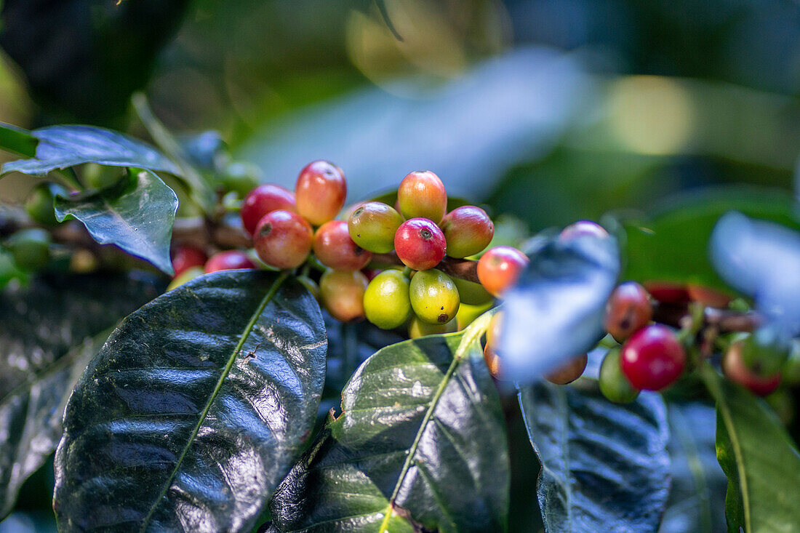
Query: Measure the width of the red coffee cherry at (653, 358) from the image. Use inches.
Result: My estimate is 0.5 in.
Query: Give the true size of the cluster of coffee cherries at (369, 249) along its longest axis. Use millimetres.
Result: I'd guess 80 mm.
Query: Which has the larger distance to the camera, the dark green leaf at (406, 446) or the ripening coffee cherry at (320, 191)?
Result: That would be the ripening coffee cherry.
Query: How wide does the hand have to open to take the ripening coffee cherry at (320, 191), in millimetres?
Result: 13 mm or so.
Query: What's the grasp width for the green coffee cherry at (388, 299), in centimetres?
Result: Something like 1.1 cm.
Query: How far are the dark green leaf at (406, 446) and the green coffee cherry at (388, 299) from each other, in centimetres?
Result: Close to 3.2 cm.
